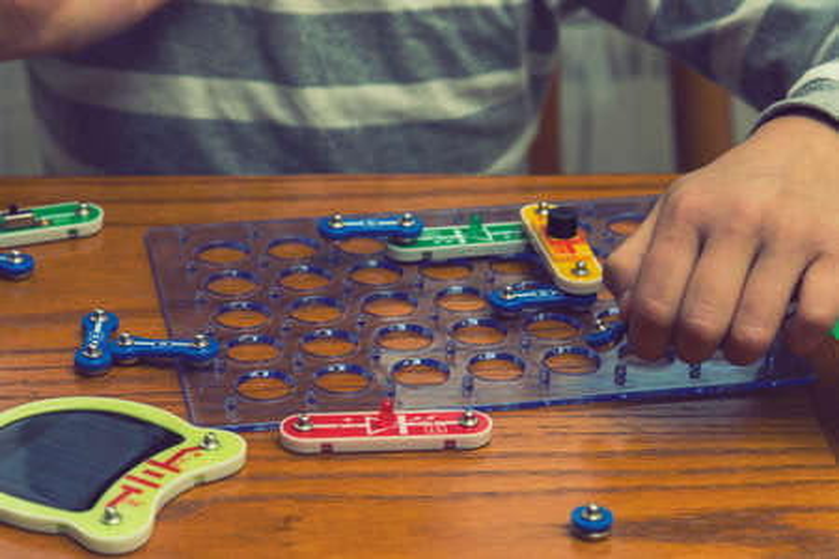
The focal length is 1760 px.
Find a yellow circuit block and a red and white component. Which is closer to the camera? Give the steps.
Yellow circuit block: pixel (562, 252), depth ≈ 75.2 cm
Red and white component: pixel (385, 431), depth ≈ 63.4 cm
Depths: 63.4 < 75.2
Closer: red and white component
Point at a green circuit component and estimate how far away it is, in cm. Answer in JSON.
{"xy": [461, 241], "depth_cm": 76.8}
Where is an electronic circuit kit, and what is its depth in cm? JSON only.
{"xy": [420, 315], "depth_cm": 72.2}
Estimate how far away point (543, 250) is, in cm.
75.7
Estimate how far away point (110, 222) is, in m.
0.792
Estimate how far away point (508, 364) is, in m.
0.689
